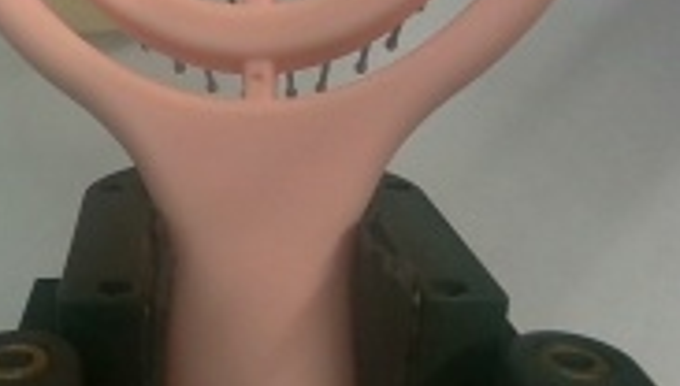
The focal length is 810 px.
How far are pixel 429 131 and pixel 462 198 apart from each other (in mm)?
22

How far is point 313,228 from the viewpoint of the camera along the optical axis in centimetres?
7.4

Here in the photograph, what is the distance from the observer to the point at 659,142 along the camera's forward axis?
0.793 ft

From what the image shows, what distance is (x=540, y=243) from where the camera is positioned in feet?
0.749

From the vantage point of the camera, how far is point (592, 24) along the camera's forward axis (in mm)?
255

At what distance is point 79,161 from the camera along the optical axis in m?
0.227

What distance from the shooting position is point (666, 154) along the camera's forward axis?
241 mm

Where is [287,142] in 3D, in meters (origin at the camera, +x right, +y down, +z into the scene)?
(-0.005, -0.004, 0.073)

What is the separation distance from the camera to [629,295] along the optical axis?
225mm

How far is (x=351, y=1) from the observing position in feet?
0.238

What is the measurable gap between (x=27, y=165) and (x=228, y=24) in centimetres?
17.4

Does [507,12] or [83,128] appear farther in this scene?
[83,128]

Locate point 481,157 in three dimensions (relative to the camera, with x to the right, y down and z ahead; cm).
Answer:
(3.7, -1.0, 23.6)

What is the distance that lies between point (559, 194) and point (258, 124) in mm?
174

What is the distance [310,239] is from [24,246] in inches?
6.54

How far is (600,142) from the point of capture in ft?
0.789

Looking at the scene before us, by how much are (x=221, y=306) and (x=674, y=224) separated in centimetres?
18.6

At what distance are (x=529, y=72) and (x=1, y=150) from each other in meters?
0.155

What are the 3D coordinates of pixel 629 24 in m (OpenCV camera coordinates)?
(0.081, -0.049, 0.255)
